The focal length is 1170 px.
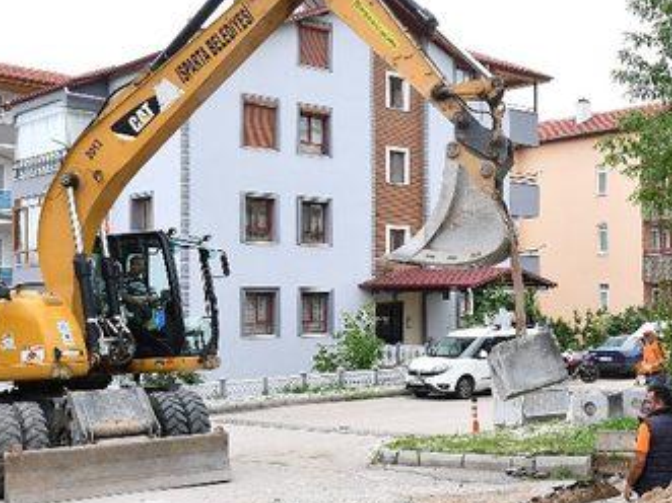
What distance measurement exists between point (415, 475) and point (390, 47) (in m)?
5.47

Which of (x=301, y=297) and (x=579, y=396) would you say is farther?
(x=301, y=297)

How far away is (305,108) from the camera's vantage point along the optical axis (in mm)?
34939

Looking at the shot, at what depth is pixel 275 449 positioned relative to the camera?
18310mm

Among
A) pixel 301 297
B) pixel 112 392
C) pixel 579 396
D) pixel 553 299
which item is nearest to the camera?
pixel 112 392

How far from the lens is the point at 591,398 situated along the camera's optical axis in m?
18.2

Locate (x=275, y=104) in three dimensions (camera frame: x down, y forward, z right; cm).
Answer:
(-427, 3423, -175)

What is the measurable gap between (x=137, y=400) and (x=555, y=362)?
515 centimetres

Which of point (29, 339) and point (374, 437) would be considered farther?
point (374, 437)

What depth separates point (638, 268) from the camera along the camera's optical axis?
47391 mm

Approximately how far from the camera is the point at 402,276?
36.3m

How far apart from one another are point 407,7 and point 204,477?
19.7 ft

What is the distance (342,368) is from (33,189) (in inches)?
466

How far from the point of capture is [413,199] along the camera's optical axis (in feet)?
123

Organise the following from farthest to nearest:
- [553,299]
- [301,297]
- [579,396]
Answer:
1. [553,299]
2. [301,297]
3. [579,396]

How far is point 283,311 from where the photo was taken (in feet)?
112

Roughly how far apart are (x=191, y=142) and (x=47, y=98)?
6352mm

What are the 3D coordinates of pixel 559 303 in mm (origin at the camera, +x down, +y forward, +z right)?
(2276, 50733, 9836)

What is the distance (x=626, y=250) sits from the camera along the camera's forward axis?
47821 millimetres

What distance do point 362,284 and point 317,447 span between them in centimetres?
1781

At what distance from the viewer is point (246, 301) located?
3344 cm

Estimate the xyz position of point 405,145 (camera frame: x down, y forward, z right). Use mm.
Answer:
(-3429, 37549, 2231)

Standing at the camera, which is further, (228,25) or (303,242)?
(303,242)
